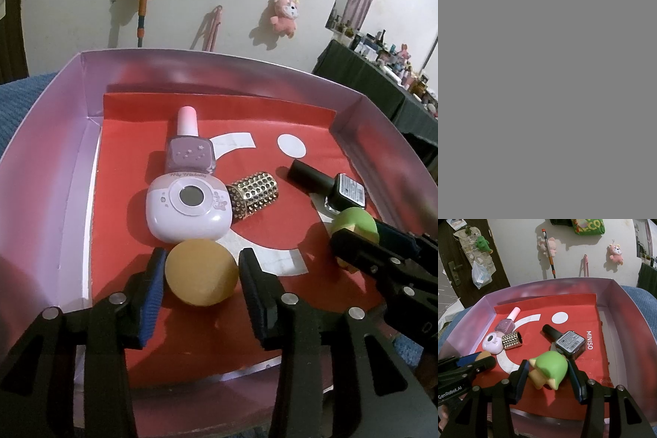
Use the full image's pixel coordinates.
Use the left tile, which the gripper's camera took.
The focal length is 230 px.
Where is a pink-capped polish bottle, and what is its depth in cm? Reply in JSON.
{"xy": [189, 144], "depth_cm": 16.0}
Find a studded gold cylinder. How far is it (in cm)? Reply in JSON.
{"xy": [253, 195], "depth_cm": 14.2}
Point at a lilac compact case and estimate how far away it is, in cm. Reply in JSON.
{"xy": [187, 208], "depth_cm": 12.5}
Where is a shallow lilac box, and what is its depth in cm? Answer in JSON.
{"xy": [29, 189], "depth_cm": 8.9}
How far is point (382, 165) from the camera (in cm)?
20.0
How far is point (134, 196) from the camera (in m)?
0.150
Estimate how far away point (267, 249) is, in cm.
14.5
